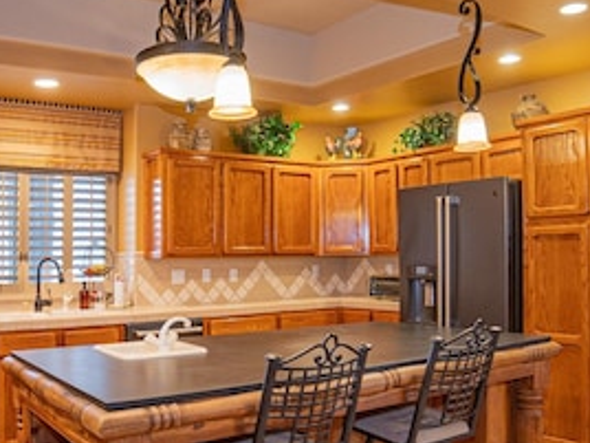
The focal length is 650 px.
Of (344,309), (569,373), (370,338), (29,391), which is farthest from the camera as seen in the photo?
(344,309)

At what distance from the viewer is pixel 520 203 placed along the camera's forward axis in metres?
4.74

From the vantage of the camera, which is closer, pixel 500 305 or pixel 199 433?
pixel 199 433

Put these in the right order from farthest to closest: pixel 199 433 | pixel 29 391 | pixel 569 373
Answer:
pixel 569 373 → pixel 29 391 → pixel 199 433

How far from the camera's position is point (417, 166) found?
221 inches

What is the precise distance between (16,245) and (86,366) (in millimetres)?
2819

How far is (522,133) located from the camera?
4737mm

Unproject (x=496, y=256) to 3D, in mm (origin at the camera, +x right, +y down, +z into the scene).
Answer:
(1310, 259, 4611)

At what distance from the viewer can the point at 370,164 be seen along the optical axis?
5.99 meters

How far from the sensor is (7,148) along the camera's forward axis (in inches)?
182

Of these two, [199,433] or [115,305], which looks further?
[115,305]

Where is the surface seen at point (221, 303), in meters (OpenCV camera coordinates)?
(-0.67, 0.73, 5.64)

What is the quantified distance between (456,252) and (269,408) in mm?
2991

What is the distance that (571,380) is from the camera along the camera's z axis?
4394mm

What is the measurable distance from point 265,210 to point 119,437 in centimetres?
393

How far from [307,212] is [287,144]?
2.08 feet

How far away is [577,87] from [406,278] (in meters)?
1.79

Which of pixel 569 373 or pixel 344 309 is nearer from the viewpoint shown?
pixel 569 373

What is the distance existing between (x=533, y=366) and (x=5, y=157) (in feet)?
12.3

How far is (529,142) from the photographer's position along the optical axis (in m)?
4.69

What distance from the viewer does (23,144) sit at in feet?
15.5

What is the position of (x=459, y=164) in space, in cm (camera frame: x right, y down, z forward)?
(120, -41, 527)

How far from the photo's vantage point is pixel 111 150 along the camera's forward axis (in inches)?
204
